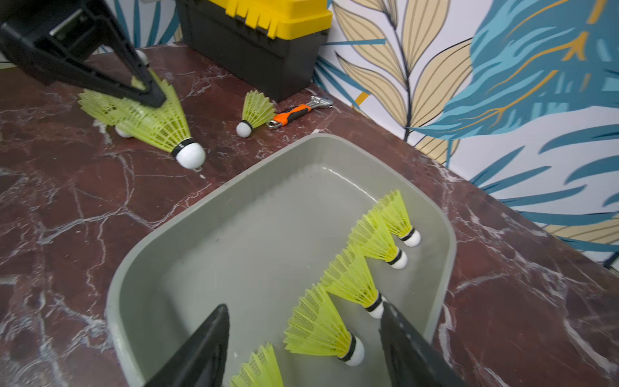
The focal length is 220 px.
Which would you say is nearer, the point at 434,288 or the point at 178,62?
the point at 434,288

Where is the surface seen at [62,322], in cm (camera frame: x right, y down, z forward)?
(-23.3, 11.8, 20.9)

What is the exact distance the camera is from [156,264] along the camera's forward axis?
226mm

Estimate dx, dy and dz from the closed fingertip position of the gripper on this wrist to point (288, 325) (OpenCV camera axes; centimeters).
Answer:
(-1.8, 8.7, 14.4)

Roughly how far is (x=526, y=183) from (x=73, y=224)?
0.757 meters

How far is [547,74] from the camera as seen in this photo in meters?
0.360

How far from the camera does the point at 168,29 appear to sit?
625mm

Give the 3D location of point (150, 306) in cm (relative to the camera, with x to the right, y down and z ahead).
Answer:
(-15.4, 10.8, 21.8)

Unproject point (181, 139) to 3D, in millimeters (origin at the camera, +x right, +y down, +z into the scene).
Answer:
(-124, -48, 218)

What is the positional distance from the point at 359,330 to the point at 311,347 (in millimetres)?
80

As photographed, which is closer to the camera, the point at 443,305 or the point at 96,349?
the point at 96,349

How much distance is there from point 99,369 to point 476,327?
42.1 cm

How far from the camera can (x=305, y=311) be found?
249 millimetres

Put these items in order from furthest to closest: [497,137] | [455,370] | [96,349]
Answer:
[497,137]
[455,370]
[96,349]

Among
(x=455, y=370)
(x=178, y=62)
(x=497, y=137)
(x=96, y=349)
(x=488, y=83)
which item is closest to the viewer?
(x=96, y=349)

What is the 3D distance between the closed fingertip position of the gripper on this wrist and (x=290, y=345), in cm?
13.4

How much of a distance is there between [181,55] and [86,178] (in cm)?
39.1

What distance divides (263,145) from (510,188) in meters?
0.524

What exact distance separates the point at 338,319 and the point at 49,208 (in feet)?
1.200

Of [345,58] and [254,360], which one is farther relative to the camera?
[345,58]

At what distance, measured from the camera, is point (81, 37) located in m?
0.167

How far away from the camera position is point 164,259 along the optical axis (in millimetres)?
233

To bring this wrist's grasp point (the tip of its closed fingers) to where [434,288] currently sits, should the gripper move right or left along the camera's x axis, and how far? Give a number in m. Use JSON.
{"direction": "right", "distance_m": 0.144}

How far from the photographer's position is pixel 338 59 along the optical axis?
1.838ft

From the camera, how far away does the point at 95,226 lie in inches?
10.51

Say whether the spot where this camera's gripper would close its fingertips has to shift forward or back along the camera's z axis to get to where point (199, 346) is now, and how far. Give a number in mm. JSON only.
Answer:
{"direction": "back", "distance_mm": 25}

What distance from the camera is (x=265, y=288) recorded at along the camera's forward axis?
0.851 feet
